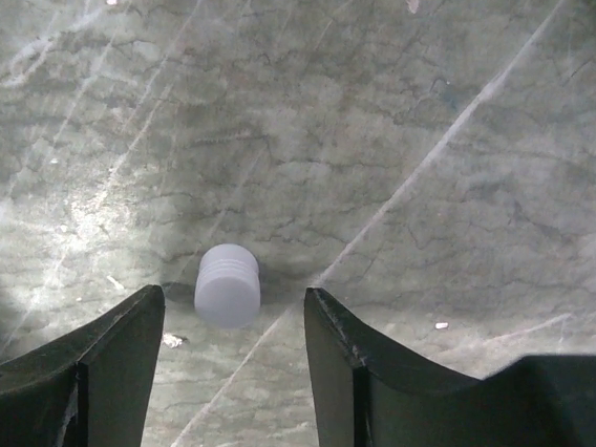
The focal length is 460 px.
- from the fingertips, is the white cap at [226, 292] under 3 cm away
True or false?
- true
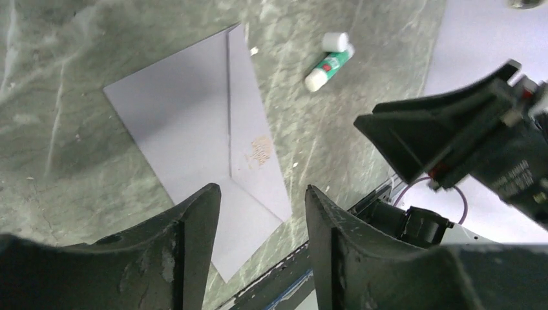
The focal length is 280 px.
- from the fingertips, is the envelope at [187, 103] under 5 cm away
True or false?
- false
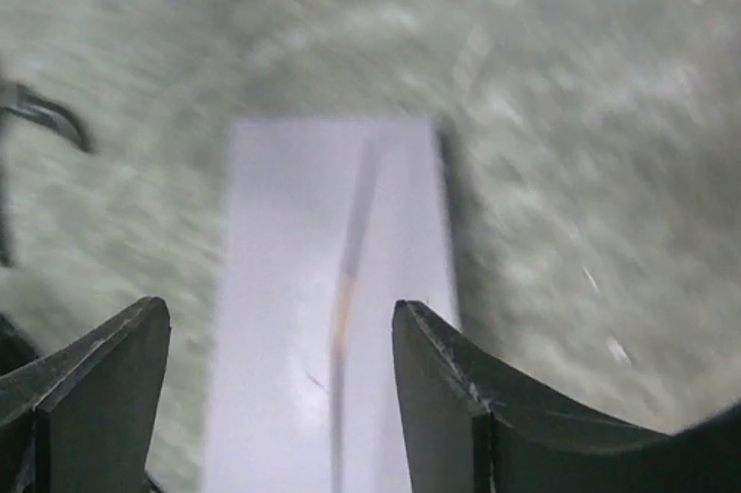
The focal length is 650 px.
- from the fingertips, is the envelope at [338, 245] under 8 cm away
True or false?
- false
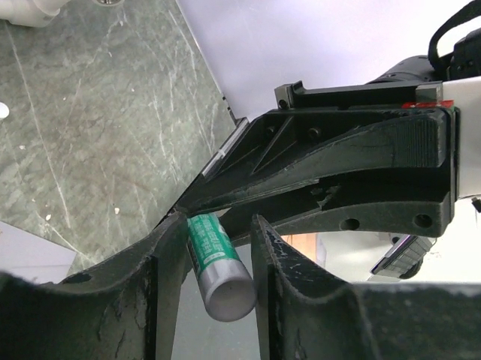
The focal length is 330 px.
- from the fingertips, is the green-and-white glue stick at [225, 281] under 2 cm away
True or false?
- false
